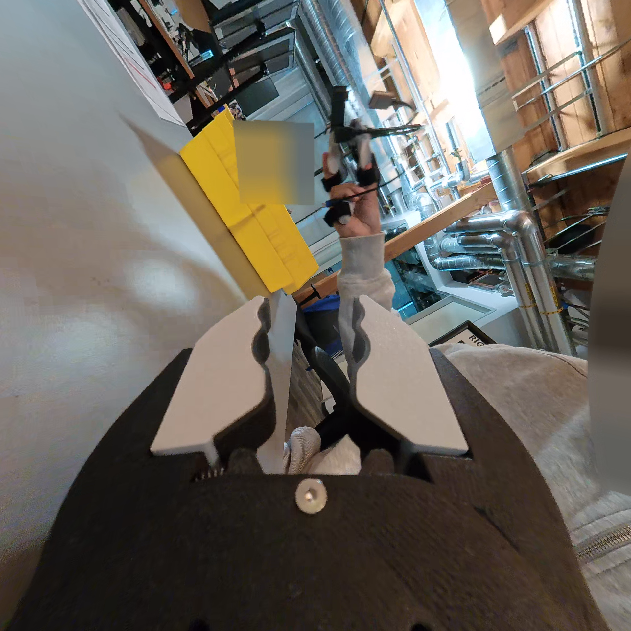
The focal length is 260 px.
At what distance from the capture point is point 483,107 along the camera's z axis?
215.7 centimetres

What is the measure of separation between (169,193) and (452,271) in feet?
15.777

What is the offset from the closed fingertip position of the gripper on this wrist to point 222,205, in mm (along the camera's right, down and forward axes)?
(-152, -174, 296)

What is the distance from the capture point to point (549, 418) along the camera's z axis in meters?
0.275

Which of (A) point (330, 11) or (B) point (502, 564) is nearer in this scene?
(B) point (502, 564)

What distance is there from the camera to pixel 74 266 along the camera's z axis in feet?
0.418

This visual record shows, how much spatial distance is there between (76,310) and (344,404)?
413mm

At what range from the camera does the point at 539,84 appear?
2.435 metres

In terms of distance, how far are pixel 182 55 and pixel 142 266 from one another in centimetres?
290.0

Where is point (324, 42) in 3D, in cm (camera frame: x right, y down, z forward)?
(15.1, -456.1, 441.9)

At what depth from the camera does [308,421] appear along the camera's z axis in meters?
2.404

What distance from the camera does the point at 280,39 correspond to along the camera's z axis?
109.2 cm

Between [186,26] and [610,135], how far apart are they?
347.5cm

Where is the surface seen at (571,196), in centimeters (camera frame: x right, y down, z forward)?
(262.3, -122.3, 271.1)

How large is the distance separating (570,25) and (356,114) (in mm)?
3140

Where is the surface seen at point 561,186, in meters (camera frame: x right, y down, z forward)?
(2.521, -1.320, 2.709)

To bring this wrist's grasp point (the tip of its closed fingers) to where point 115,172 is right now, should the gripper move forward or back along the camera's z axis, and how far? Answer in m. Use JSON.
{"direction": "forward", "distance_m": 0.067}

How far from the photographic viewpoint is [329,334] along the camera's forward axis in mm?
2549

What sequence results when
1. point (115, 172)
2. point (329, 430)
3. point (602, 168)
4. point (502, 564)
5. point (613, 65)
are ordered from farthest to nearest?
point (602, 168)
point (613, 65)
point (329, 430)
point (115, 172)
point (502, 564)

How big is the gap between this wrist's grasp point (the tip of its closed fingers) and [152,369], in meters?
0.092

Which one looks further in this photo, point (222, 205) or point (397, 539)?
point (222, 205)

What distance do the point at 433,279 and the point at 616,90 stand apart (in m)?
2.685

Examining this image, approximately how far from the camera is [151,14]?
1.670 metres

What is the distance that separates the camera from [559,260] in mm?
2381

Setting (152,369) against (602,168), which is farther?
(602,168)

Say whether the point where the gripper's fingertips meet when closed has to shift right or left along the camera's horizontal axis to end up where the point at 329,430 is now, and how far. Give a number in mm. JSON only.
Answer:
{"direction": "right", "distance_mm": 27}

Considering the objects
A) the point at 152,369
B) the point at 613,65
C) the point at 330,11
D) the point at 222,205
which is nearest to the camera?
the point at 152,369
